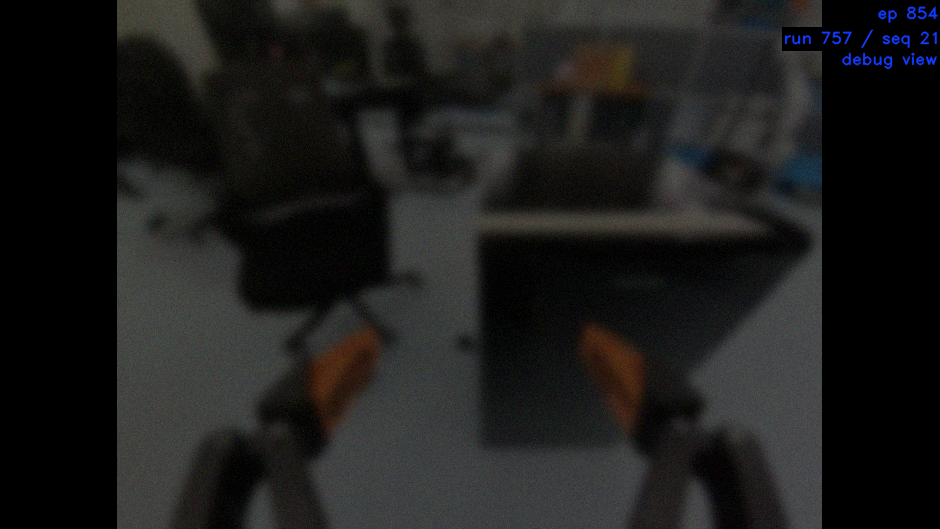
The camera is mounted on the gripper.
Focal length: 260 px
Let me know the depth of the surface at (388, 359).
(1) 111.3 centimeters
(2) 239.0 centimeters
1
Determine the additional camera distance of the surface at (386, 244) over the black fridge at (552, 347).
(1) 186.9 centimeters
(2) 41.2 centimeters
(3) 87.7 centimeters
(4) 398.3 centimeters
2
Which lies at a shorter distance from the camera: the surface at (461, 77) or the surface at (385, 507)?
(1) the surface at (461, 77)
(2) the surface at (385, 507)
2
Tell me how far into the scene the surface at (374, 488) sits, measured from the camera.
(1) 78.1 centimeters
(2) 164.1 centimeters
1
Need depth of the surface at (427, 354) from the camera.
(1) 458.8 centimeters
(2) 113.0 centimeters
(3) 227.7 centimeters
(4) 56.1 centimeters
2
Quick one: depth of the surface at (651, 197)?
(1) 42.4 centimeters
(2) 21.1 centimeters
1
